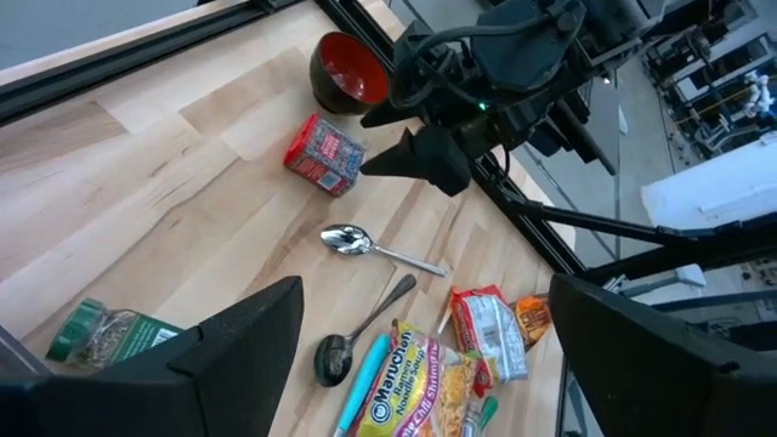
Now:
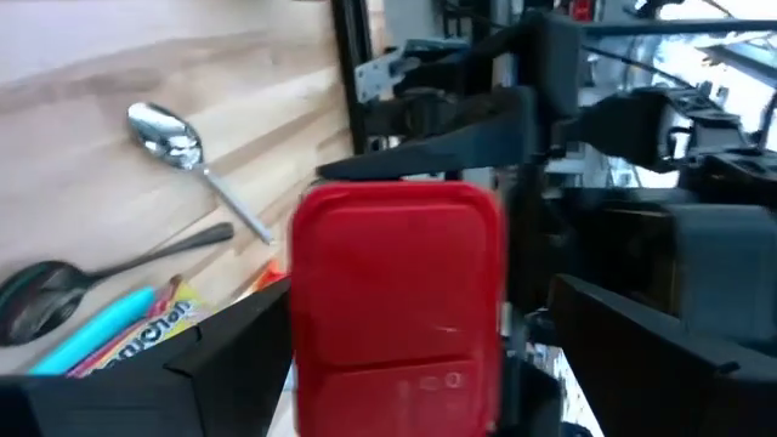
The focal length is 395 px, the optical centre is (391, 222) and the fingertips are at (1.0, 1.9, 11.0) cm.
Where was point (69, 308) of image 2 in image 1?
[349, 360]
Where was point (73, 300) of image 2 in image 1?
[348, 354]
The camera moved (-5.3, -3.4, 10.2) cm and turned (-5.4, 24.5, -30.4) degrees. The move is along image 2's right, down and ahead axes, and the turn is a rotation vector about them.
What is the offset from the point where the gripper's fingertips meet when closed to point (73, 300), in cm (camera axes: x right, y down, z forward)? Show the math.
In image 1: (348, 354)
Lens distortion: small
Corrected for the turn = (348, 354) rotated by (5.4, -24.5, 30.4) degrees = (102, 241)
Disparity in y = 241 - 300 = -59 px
Pixels from centre = 241 - 222 = 19 px
Depth = (focal length * move down - pixels from centre * move ahead) / disparity = (395 * (-3.4) - 19 * 10.2) / (-59) = (-1343 - 193.8) / (-59) = -1536.8 / (-59) = 26.0 cm
Right of the camera ~ -21.3 cm
Down from the camera ~ 5.2 cm
From the fingertips = (right, down, depth) - fingertips = (-21.3, 5.2, 26.0) - (1.0, 1.9, 11.0) = (-22.3, 3.3, 15.0) cm
Is that point where the fingertips would close? no
